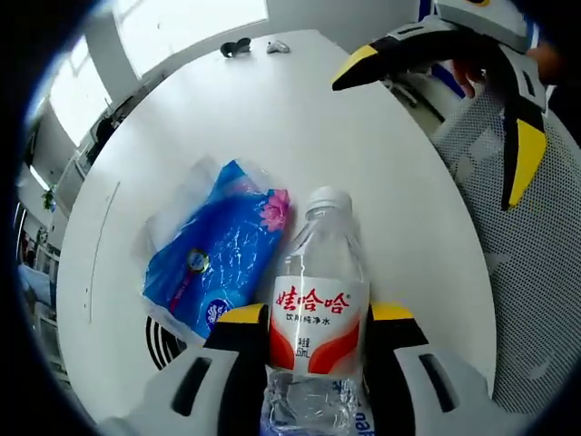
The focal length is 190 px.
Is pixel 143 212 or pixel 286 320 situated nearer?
pixel 286 320

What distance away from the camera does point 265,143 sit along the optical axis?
21.7 cm

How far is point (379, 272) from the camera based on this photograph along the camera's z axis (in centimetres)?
13.9

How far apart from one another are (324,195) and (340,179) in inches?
2.50

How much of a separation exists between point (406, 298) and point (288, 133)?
22.0 centimetres

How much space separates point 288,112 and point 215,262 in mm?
229

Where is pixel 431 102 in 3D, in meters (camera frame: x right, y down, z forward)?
(1.304, -1.297, 1.430)

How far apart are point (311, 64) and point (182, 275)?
512mm

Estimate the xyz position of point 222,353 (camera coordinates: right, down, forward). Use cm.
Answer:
(-3.5, 5.2, 5.9)

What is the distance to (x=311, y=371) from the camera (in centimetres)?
6.8

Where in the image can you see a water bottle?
(318,300)

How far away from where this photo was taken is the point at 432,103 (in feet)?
4.683

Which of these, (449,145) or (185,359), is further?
(449,145)

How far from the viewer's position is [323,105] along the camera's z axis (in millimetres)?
247

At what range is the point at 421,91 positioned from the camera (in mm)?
1473

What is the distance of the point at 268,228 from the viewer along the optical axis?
5.58 inches

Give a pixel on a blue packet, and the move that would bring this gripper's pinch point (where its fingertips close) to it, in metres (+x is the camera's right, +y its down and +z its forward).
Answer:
(218, 260), offset (-0.062, -0.025, 0.001)

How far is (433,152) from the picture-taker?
0.191 meters

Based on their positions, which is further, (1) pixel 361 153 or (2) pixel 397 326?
(1) pixel 361 153
